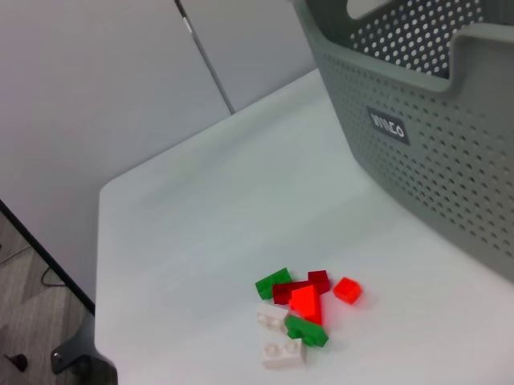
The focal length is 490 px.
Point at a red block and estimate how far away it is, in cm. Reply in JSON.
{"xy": [347, 290], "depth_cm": 38.0}
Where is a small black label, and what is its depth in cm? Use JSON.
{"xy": [386, 123], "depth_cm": 36.3}
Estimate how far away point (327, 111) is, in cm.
66.0
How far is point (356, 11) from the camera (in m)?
0.79
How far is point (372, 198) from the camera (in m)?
0.47
